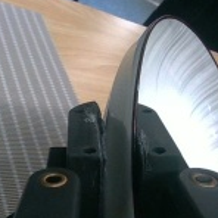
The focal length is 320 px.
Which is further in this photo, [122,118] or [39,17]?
[39,17]

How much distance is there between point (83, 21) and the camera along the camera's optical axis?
43.1 centimetres

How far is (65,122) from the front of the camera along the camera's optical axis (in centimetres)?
28.2

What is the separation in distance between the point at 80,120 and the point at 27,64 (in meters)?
0.21

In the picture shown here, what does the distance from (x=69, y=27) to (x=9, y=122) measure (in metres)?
0.20

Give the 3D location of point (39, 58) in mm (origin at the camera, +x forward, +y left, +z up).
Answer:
(317, 70, 51)

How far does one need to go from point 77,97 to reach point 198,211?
259mm

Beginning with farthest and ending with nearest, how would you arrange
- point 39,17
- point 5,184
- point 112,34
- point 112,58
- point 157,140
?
point 112,34 > point 112,58 > point 39,17 > point 5,184 > point 157,140

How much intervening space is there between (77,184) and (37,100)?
0.703 ft

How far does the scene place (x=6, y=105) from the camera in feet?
0.82

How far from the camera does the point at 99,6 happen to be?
6.922 ft

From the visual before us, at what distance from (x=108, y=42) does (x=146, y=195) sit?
0.37 metres

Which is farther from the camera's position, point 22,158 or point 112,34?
point 112,34

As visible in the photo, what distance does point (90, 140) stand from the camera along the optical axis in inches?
3.54

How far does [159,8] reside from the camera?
1.66 m

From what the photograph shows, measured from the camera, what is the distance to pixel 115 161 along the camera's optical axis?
0.09 m

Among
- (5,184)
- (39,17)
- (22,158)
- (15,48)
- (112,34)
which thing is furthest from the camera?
(112,34)

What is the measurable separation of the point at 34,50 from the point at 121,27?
0.693 ft

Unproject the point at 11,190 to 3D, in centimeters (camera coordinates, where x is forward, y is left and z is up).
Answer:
(20.5, 6.5, -5.4)

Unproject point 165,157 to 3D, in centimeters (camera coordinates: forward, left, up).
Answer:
(8.3, -1.4, -1.2)

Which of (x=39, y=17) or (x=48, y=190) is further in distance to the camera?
(x=39, y=17)

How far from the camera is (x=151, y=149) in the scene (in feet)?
0.28

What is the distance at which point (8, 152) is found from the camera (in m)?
0.22
